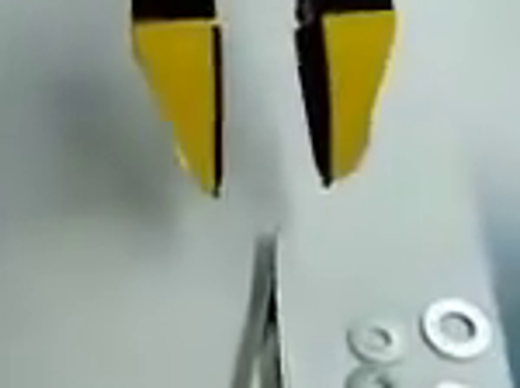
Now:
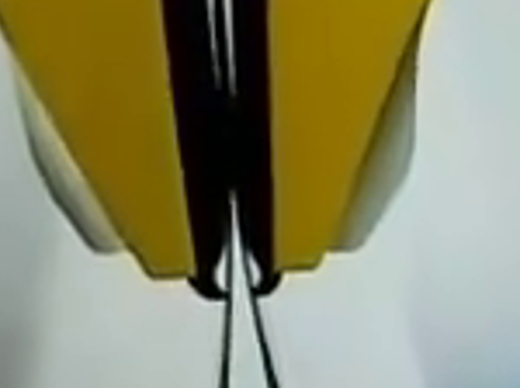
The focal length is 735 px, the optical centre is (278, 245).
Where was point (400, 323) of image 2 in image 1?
[455, 167]
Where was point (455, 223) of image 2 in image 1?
[504, 99]
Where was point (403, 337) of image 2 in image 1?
[457, 177]
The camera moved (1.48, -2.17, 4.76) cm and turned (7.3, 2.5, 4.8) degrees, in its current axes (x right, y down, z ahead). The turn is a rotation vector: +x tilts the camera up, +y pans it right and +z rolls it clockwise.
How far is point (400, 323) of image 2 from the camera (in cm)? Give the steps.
In image 1: (455, 167)
Lens distortion: small
Without the rotation = (455, 167) rotated by (-7.3, -2.5, -4.8) degrees = (417, 248)
Parallax in y = 248 - 323 = -75 px
Pixels from centre = 248 - 245 = 3 px
Depth = (focal length × move down - pixels from centre × move ahead) / parallax = (735 × (-2.17) - 3 × 4.76) / (-75) = (-1594.95 - 14.28) / (-75) = -1609.23 / (-75) = 21.5 cm
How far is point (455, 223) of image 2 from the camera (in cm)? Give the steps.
In image 1: (504, 99)
Lens distortion: too large to triangulate
Depth by eye ≈ 24.1 cm
